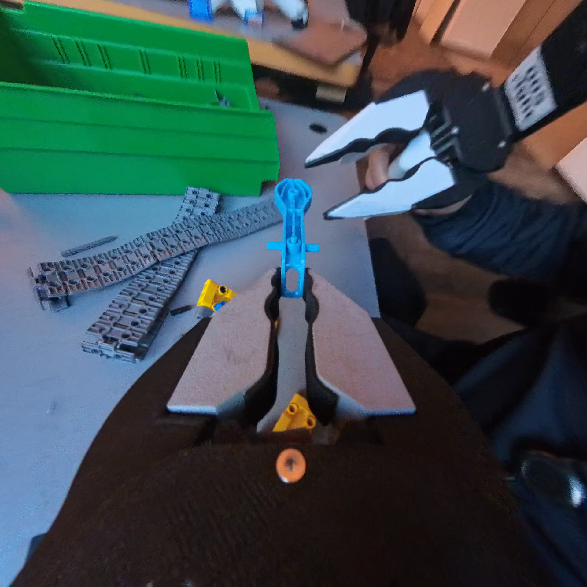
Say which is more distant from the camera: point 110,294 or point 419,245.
point 419,245
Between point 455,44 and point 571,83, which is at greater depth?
point 455,44
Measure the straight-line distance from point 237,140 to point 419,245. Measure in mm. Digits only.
1381
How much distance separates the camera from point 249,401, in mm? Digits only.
68
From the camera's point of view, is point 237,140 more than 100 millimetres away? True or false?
true
